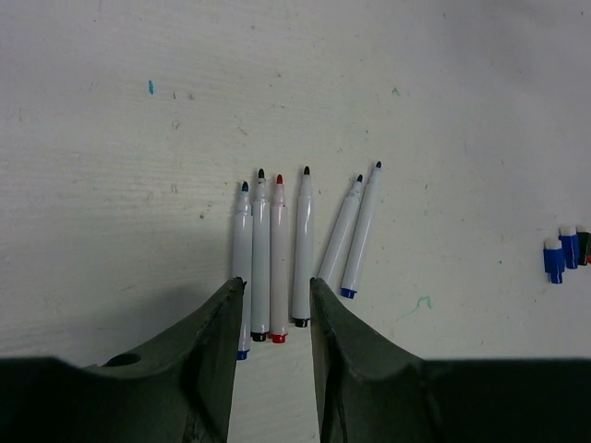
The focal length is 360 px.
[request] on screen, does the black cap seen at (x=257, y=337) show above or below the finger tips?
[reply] below
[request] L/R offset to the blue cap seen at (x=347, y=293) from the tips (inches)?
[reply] 1.4 right
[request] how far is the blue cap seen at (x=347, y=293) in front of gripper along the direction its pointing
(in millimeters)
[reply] 30
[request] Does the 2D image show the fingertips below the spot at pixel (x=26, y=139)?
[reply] yes
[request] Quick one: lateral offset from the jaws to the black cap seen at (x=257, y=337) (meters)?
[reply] 0.014 left
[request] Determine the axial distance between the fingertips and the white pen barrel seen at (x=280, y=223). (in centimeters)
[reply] 4.9
